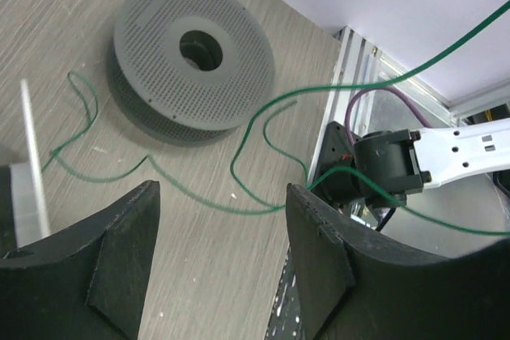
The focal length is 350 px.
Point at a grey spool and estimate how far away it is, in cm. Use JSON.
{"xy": [185, 101], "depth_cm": 38.0}
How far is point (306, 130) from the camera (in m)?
0.53
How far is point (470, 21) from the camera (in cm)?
55.8
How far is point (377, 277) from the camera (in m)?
0.06
